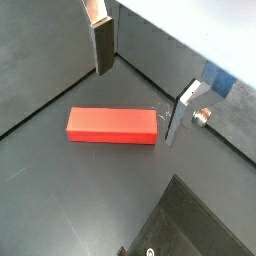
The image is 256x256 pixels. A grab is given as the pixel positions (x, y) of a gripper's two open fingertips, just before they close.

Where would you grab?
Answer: [[115, 156], [118, 106]]

